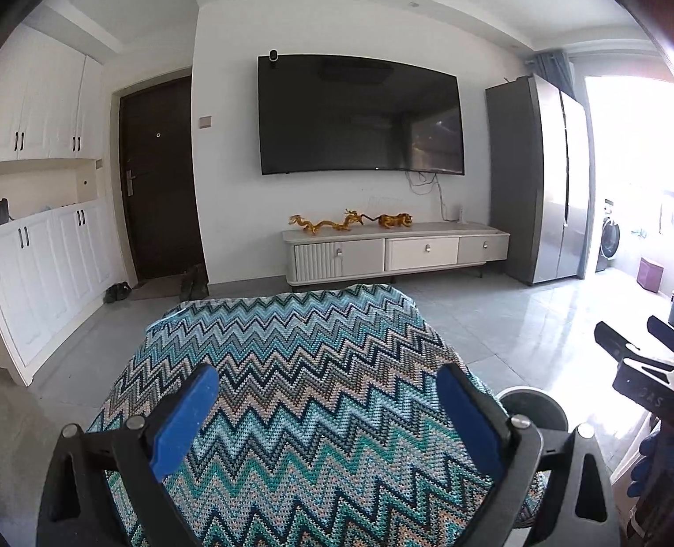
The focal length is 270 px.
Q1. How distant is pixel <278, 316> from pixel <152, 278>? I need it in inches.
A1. 97.6 in.

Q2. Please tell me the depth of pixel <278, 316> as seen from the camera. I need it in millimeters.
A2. 571 mm.

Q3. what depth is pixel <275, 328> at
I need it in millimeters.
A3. 528 mm.

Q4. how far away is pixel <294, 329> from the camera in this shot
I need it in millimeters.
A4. 527 mm.

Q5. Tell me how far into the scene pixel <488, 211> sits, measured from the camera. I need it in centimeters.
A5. 218.6 cm.

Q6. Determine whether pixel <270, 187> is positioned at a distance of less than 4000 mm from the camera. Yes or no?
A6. Yes.

